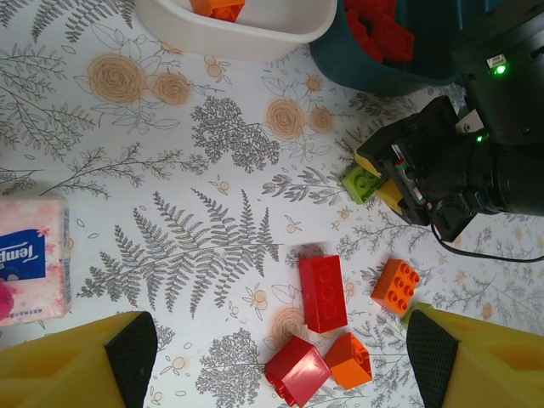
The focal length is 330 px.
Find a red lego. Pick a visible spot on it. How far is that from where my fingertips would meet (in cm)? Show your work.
Where the fingertips would meet: pixel (281, 325), depth ≈ 9.4 cm
Red lego: pixel (297, 370), depth ≈ 26.2 cm
Ahead = object depth - fingertip depth = 26.2 - 9.4 = 16.8 cm
Right of the fingertips ≈ 1.6 cm
Down from the fingertips ≈ 9.7 cm
Straight-line distance = √(ahead² + right² + down²) = √(16.8² + 1.6² + 9.7²) = 19.5 cm
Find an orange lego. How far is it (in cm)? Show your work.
Position in the image: (399, 280)
Edge pixels: (385, 309), (407, 264)
Size in the image = √((407 - 385)² + (309 - 264)²) = 50 px
True size ≈ 5.1 cm
Depth = focal length × true size / size in the image = 330 × 5.1 / 50 = 33.7 cm
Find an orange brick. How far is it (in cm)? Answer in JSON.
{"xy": [223, 13], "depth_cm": 27.1}
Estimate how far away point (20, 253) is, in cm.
19.3
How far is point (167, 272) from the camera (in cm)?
25.5
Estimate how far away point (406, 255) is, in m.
0.369
